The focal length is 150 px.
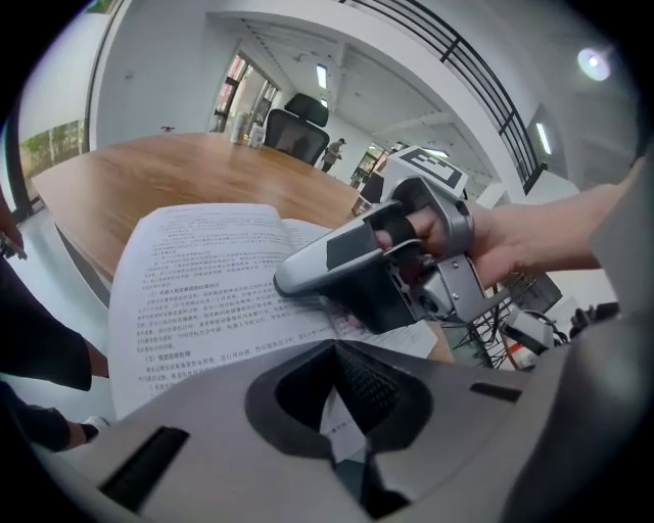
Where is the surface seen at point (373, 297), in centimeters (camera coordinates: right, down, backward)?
(3.6, 2.9, -12.5)

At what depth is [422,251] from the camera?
117 mm

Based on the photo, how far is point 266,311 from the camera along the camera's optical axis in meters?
0.120

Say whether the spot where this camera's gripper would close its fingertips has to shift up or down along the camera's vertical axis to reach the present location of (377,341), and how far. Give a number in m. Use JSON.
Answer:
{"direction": "down", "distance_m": 0.030}

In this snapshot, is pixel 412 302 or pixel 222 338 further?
pixel 412 302

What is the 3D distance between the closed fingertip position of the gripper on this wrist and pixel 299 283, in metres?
0.050

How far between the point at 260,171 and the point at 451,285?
501 millimetres

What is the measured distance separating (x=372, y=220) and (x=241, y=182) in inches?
12.29

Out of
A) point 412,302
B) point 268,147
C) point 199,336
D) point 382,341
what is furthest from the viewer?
point 268,147

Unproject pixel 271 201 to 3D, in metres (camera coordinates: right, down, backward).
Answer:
(-0.115, -0.121, -0.279)

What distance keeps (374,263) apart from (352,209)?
40.5 centimetres

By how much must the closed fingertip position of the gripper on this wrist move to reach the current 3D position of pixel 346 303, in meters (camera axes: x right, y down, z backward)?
(0.006, -0.020, -0.016)

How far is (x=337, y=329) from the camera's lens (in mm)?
141

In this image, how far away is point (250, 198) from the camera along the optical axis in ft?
0.825

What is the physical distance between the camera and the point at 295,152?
1.069 metres

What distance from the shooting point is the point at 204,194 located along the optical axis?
0.645ft

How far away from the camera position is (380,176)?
0.385 m

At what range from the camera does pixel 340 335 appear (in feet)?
0.451

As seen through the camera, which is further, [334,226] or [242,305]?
[334,226]

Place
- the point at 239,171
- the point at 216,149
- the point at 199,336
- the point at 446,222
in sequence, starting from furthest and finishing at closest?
the point at 216,149, the point at 239,171, the point at 446,222, the point at 199,336

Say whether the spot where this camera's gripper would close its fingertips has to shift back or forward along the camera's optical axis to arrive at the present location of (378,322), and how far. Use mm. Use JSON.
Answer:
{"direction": "forward", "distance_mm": 20}

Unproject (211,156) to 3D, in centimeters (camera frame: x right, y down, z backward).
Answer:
(-33.5, -30.2, -31.8)

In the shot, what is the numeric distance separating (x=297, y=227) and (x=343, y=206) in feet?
0.971

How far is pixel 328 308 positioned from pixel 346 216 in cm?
33.4

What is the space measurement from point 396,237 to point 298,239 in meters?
0.142

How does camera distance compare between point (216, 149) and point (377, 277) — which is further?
point (216, 149)

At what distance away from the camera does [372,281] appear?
119mm
